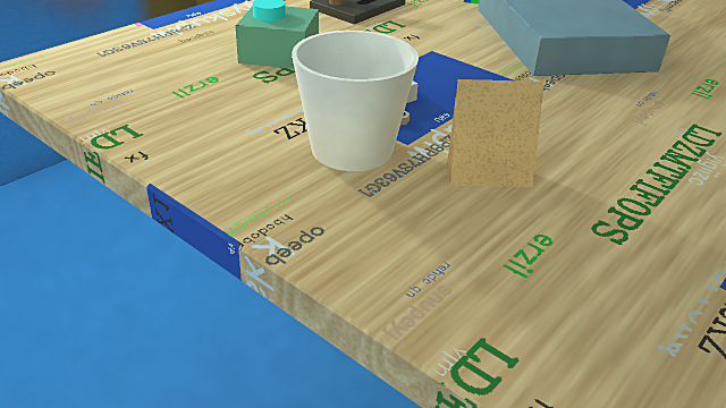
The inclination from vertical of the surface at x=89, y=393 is 90 degrees.
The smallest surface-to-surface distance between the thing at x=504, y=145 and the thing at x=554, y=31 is 16.5 cm.
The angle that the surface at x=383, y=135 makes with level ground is 80 degrees.
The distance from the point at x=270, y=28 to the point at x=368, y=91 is 20.3 cm.
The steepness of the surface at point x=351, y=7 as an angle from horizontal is 1 degree.
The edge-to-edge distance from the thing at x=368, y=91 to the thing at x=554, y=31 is 17.8 cm.
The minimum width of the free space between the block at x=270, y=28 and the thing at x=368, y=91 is 10.6 cm.
